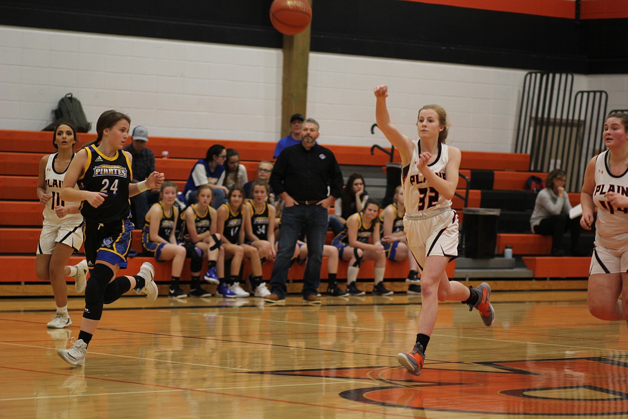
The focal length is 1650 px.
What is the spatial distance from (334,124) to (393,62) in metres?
1.71

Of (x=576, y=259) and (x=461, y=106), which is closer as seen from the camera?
(x=576, y=259)

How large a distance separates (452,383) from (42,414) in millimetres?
2559

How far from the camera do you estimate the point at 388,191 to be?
23.1 meters

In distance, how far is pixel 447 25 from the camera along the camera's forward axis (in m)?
28.3

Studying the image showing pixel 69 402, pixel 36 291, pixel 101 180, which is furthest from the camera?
pixel 36 291

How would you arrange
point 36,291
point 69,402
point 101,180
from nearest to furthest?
point 69,402
point 101,180
point 36,291

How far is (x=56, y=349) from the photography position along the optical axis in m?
10.5

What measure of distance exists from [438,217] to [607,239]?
119 centimetres

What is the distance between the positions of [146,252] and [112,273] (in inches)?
353

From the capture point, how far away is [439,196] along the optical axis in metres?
9.50

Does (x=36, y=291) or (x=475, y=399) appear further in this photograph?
(x=36, y=291)

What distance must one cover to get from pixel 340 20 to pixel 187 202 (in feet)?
25.3

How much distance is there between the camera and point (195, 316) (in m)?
14.8

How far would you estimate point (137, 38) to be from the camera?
23.7m

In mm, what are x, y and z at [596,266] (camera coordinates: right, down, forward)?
(1734, 351, 10117)

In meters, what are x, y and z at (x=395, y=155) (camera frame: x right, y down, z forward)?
(1.33, -0.88, 26.72)

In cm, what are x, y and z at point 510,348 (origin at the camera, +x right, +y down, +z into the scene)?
(137, 97, 1148)

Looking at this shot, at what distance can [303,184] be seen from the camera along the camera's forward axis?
17.4 metres

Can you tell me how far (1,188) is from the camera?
65.1 feet

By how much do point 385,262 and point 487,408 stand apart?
13.3m

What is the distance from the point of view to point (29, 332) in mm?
12039

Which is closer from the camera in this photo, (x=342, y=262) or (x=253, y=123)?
(x=342, y=262)
